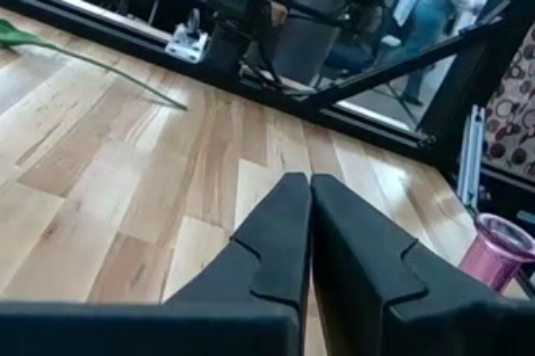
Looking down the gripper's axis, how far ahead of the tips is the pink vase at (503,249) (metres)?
0.121 m

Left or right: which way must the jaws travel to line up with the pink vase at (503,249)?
right

